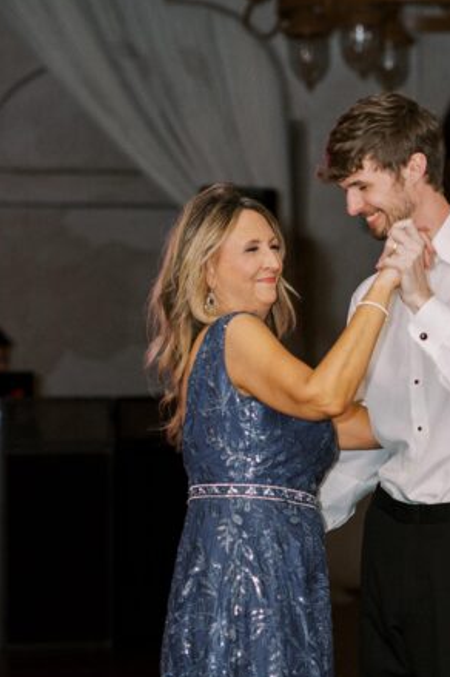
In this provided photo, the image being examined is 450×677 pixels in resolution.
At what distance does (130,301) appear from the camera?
38.9 feet

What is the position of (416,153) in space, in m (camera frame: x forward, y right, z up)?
(3.46, 0.32, 0.31)

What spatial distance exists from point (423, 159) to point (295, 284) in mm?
7672

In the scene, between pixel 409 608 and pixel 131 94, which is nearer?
pixel 409 608

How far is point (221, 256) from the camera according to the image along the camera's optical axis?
3510mm

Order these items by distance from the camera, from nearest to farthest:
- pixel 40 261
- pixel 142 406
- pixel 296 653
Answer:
pixel 296 653
pixel 142 406
pixel 40 261

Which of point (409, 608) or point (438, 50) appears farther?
point (438, 50)

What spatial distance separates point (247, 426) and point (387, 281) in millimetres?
357

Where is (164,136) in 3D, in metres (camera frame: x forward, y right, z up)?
(10.96, -0.31, 1.05)

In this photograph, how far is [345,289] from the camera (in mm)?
11367

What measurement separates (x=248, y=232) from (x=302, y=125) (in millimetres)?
7732

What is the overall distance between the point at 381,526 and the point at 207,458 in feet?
1.16

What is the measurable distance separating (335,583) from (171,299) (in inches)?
313

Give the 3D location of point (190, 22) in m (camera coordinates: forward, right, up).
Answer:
(10.98, -0.18, 1.64)

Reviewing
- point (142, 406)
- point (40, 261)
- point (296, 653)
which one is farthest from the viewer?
point (40, 261)

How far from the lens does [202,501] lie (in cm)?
353

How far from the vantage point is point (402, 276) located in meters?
3.33

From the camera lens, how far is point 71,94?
1149 cm

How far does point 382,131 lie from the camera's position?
11.3ft

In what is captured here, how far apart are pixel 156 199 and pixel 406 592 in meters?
8.46

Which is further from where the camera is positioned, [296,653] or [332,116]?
[332,116]

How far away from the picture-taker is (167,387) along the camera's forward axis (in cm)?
369

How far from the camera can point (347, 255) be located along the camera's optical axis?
11.3 meters
